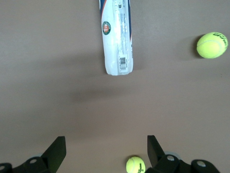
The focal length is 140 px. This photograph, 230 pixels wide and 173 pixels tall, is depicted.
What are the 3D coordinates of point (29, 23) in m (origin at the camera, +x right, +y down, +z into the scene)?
(-0.238, -0.174, 0.379)

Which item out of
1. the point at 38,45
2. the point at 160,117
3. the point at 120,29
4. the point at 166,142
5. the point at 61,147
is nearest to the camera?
the point at 61,147

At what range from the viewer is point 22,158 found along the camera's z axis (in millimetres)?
525

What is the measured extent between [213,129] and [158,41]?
14.55 inches

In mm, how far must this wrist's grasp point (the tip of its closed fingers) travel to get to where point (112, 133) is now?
341

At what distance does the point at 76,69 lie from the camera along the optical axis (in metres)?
0.42

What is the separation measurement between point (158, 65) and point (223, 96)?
0.24 metres

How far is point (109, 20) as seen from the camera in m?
0.32

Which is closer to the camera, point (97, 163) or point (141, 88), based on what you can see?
point (141, 88)

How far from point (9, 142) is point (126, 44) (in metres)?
0.54

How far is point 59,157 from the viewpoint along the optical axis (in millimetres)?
132

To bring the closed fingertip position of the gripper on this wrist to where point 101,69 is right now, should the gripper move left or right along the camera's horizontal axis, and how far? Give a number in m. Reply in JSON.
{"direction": "left", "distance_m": 0.032}

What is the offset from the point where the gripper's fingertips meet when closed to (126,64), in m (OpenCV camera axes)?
(0.039, -0.116, 0.184)

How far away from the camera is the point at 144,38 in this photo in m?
0.39

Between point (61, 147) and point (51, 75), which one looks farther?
point (51, 75)

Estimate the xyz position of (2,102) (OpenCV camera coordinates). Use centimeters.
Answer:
(-37.2, 5.1, 45.3)

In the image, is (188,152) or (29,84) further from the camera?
(188,152)

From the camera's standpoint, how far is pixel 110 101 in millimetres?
451

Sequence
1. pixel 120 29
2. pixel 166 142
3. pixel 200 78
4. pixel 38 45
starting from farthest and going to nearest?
pixel 166 142 → pixel 200 78 → pixel 38 45 → pixel 120 29

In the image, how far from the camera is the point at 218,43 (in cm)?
33.8

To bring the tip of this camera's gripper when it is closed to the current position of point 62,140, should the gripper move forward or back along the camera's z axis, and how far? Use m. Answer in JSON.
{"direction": "back", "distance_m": 0.022}

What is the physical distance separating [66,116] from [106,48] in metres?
0.27

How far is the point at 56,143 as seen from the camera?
0.13m

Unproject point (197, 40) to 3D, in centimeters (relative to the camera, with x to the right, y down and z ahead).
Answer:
(23.1, -13.3, 39.2)

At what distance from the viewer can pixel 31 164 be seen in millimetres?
99

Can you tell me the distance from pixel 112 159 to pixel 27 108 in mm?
351

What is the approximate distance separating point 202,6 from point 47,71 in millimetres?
473
